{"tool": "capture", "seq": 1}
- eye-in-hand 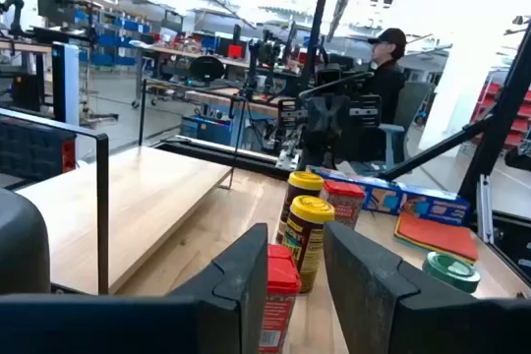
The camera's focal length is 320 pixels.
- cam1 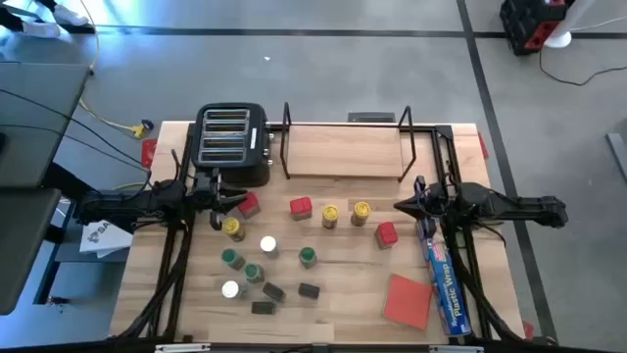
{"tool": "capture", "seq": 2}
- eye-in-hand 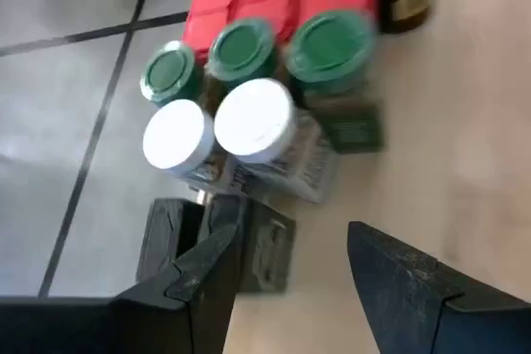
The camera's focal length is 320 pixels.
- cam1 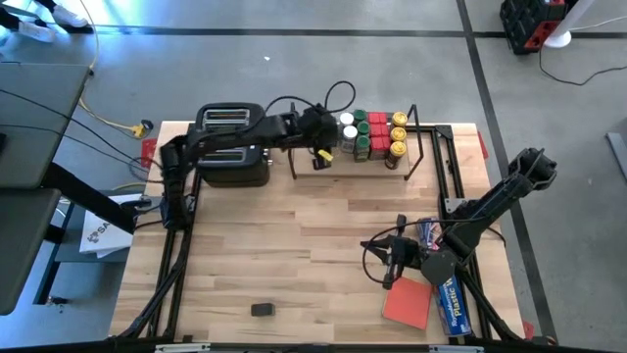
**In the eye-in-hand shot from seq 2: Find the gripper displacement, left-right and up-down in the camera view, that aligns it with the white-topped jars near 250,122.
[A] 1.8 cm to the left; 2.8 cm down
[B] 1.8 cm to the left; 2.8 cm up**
[B]

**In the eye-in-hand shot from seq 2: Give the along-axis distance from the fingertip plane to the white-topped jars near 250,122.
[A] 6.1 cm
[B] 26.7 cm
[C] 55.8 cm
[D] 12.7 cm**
[A]

